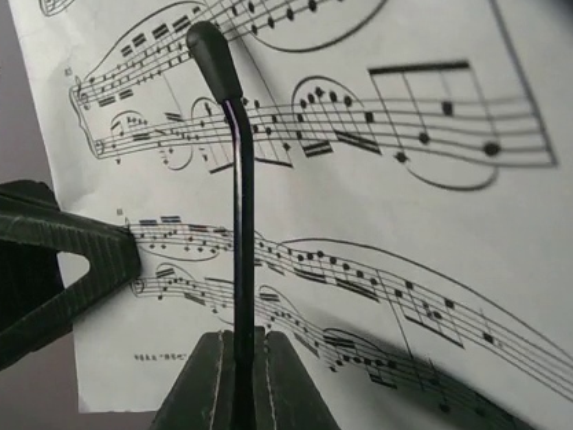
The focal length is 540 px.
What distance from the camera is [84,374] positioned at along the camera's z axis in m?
0.182

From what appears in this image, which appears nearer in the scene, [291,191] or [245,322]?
[245,322]

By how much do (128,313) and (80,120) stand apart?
0.064 meters

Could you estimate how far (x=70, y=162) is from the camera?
172mm

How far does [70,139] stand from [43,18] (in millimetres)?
39

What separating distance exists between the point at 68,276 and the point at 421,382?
12.1cm

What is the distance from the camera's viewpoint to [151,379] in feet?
0.572

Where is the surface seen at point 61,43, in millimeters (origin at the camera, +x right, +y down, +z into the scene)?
(-69, -53, 157)

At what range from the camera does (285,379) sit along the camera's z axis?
0.244 feet

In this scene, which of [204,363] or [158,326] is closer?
[204,363]

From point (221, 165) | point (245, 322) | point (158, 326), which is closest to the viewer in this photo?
point (245, 322)

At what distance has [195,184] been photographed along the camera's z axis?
0.145m

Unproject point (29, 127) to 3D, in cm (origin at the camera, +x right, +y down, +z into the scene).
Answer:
(-27.3, -9.3, 54.6)

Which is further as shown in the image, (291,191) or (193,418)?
(291,191)

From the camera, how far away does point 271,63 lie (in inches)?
3.75

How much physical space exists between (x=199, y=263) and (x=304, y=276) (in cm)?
4.3

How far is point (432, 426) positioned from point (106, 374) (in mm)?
116

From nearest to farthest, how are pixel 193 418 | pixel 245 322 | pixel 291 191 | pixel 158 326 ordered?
1. pixel 193 418
2. pixel 245 322
3. pixel 291 191
4. pixel 158 326

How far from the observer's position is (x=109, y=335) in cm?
17.7

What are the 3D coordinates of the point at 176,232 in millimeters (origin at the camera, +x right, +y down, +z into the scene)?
(-32, 5, 156)

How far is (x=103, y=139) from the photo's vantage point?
0.159 metres

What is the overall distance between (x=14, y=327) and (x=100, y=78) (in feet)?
0.293

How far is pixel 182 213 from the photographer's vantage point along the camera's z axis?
0.498 ft
